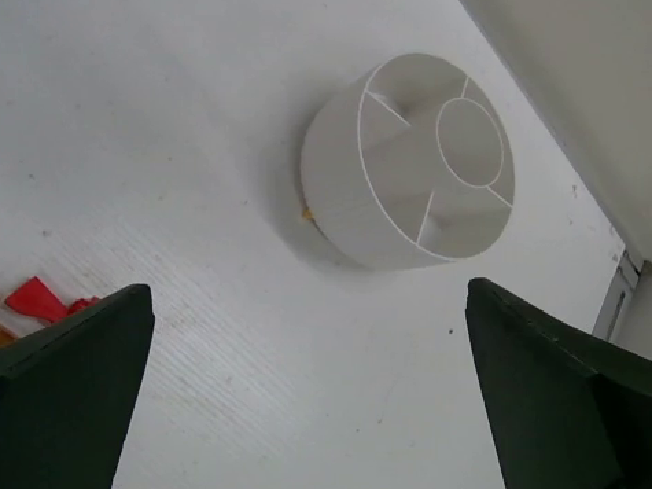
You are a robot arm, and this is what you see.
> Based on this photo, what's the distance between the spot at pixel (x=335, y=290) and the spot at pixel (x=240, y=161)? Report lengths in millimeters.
120 millimeters.
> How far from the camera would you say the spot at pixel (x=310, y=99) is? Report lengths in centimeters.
43.2 centimeters.
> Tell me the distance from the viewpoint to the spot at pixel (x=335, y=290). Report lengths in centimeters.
41.6 centimeters.
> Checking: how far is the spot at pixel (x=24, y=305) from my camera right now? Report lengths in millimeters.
296 millimeters.
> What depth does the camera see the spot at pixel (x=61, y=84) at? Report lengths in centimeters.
32.9 centimeters.
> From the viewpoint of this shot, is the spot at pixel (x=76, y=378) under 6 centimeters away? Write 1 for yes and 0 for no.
0
